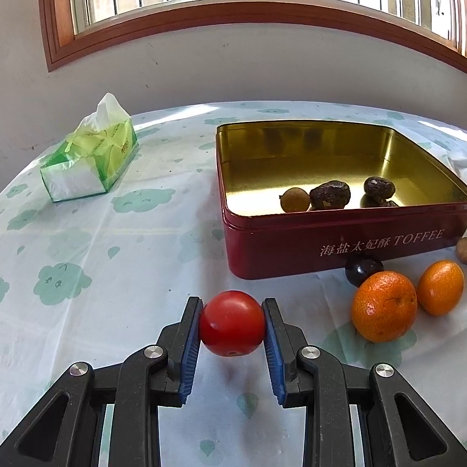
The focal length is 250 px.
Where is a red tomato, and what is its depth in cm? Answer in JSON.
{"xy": [233, 320], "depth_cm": 10.1}
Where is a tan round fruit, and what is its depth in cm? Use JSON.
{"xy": [294, 200], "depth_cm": 19.9}
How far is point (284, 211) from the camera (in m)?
0.206
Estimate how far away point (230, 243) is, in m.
0.154
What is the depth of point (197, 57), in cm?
54.4
